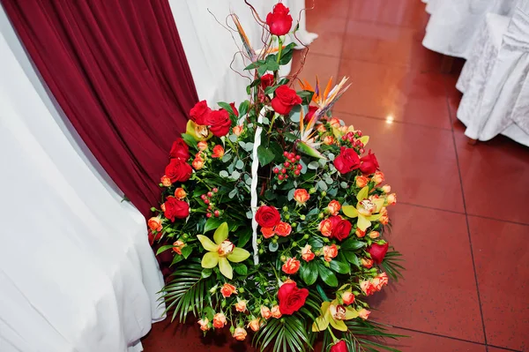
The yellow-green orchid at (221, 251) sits 1.30 m from the camera.
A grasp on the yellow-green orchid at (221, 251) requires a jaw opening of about 0.11 m.
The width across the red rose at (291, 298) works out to 0.06 m.
